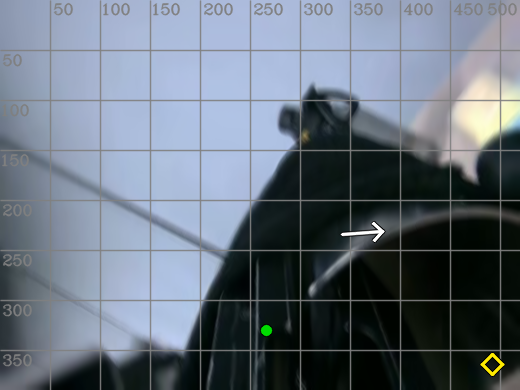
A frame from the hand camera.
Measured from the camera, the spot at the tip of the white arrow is 0.067 meters away.
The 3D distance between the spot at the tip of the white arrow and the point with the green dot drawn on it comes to 0.031 meters.
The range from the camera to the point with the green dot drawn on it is 0.058 meters.
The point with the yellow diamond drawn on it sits 0.099 meters from the camera.
